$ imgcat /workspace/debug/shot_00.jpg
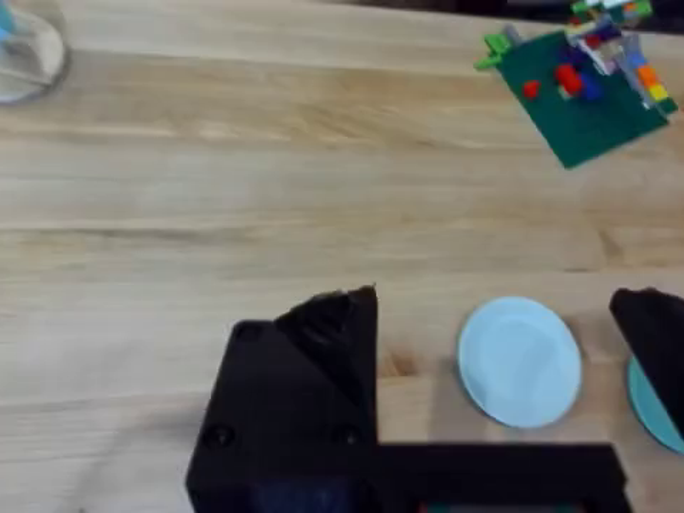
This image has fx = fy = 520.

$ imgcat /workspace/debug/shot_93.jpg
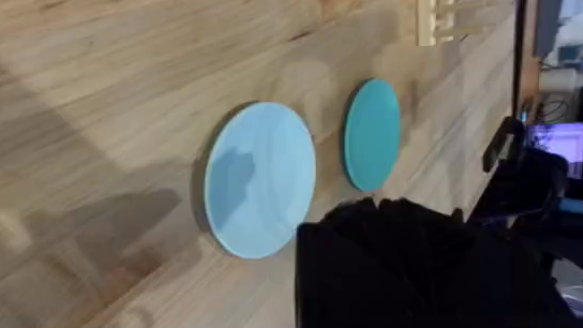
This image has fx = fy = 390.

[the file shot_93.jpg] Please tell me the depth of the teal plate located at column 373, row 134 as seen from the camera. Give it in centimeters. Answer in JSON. {"answer_cm": 40.9}
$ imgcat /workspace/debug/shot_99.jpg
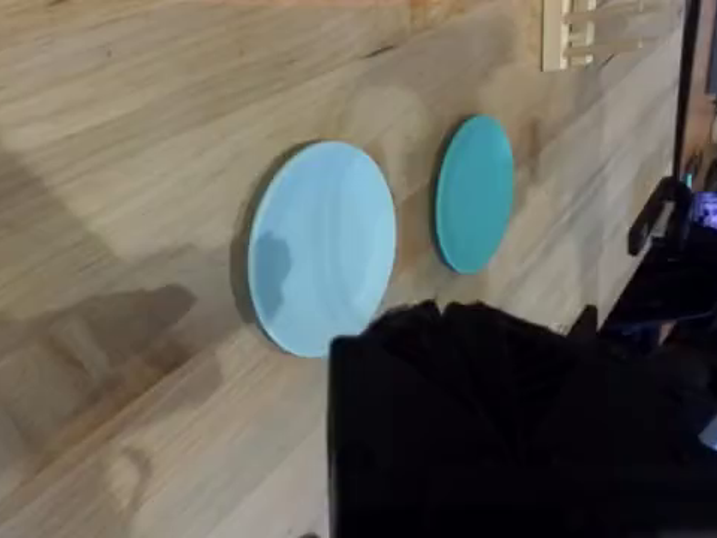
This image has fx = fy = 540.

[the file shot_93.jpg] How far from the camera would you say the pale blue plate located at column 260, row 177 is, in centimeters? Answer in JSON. {"answer_cm": 28.5}
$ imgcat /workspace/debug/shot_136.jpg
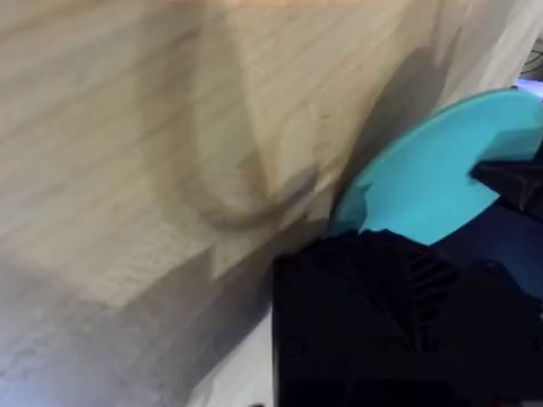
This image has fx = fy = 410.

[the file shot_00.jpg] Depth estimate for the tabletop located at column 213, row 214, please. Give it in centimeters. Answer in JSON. {"answer_cm": 46.2}
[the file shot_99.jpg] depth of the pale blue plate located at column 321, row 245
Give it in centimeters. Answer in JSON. {"answer_cm": 29.1}
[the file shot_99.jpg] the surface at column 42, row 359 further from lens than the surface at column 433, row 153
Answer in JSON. {"answer": false}
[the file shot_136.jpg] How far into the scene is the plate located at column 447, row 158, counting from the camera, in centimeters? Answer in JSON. {"answer_cm": 19.2}
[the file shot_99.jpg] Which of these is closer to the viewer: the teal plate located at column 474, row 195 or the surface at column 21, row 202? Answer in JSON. {"answer": "surface at column 21, row 202"}
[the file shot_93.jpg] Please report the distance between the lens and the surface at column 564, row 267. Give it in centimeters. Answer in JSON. {"answer_cm": 52.7}
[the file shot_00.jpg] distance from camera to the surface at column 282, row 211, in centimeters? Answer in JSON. {"answer_cm": 47.3}
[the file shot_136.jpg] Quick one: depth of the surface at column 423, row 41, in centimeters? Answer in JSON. {"answer_cm": 18.6}
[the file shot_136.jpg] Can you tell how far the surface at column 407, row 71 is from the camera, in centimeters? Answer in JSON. {"answer_cm": 18.7}
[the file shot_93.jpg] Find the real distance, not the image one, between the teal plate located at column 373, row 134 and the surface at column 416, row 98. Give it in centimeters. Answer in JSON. {"answer_cm": 12.5}
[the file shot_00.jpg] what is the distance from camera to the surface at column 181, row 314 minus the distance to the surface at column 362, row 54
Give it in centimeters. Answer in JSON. {"answer_cm": -12.8}
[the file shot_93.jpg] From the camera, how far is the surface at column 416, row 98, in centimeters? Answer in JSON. {"answer_cm": 49.7}
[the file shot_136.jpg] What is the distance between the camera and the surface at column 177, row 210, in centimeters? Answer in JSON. {"answer_cm": 9.1}
